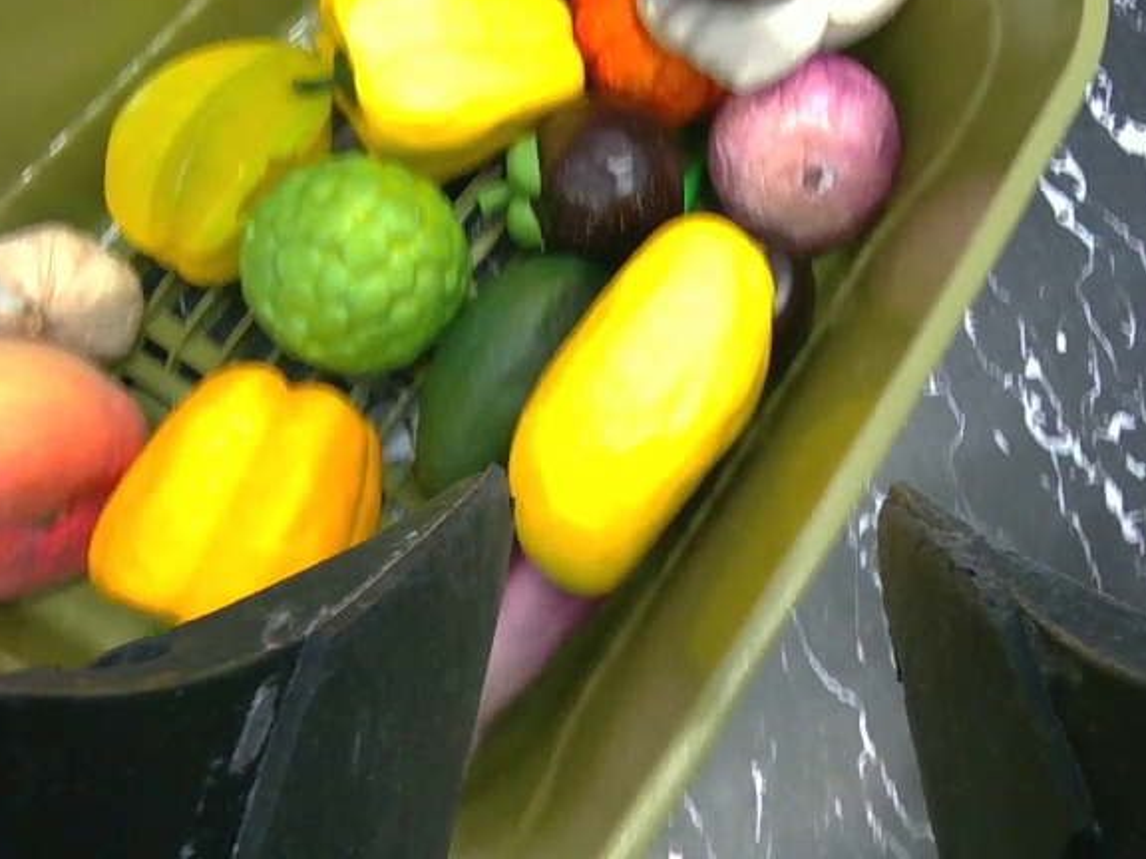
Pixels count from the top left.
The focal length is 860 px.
- How far back from the lens is the yellow pepper seen at column 243, row 500, in mm?
- Maybe 252 millimetres.
- How much is the width of the green bumpy fruit seen at column 355, row 247, in mm?
- roughly 72 millimetres
- how far between the yellow pepper seen at column 243, row 500 and the green bumpy fruit seen at column 355, row 247
Use mm.
- Straight line: 83 millimetres.
